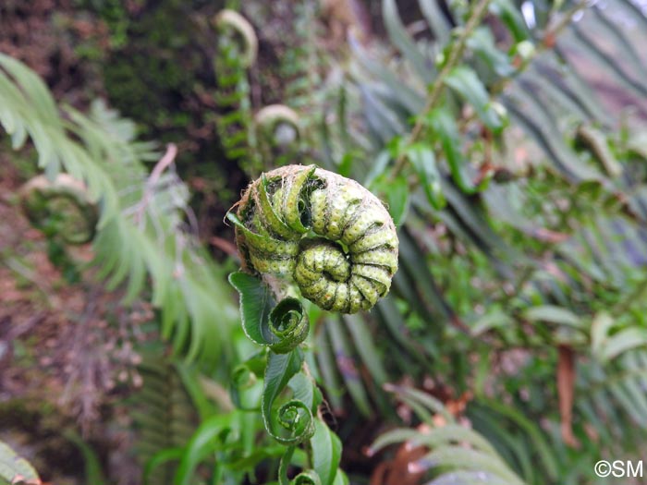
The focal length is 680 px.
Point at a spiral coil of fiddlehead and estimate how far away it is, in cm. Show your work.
Pixel: (333, 245)
Opposite edges: (244, 193), (390, 278)
Size in pixels = √((390 - 244)² + (278 - 193)²) = 169 px
Physical size ≈ 3.4 cm
Distance from the camera = focal length · physical size / size in pixels = 680 · 3.4 / 169 = 13.7 cm
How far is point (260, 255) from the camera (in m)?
0.140
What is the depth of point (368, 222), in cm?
13.3
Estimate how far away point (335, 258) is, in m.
0.135
